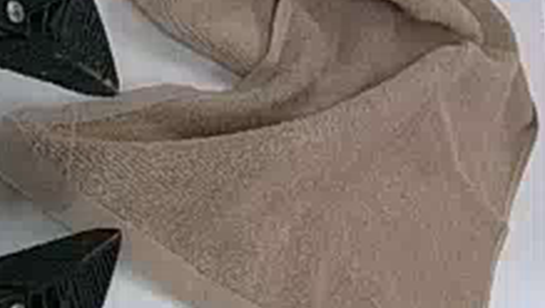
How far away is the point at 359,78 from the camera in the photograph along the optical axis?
0.34 metres

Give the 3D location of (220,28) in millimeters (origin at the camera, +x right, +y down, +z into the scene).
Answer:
(-26, -65, 280)

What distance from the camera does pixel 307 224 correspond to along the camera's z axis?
0.29 meters

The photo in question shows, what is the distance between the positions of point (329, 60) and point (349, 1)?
4.7 centimetres

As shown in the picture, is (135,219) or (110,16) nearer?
(135,219)

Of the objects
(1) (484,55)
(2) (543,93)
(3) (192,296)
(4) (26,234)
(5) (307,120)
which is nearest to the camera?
(4) (26,234)

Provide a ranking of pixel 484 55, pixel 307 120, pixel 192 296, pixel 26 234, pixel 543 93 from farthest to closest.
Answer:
pixel 543 93
pixel 484 55
pixel 307 120
pixel 192 296
pixel 26 234

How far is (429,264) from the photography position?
35.5 centimetres

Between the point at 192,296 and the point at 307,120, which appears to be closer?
the point at 192,296

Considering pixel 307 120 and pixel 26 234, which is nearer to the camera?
pixel 26 234

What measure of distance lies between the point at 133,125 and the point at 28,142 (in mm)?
46

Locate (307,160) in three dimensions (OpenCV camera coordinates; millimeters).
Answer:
(19, 3, 280)

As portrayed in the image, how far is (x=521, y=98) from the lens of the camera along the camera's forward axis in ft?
1.54

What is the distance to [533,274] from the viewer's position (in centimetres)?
46.1

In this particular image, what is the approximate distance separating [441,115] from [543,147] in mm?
244

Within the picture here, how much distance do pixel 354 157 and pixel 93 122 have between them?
14.7cm

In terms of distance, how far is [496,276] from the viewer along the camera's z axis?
41.8 cm

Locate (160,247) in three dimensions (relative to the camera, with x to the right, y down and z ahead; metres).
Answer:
(-0.048, 0.040, 0.237)

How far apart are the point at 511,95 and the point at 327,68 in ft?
0.70

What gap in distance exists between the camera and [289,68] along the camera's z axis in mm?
305

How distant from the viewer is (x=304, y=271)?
0.28 m

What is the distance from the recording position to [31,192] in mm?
215

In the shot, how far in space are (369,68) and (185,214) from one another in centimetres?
16.5
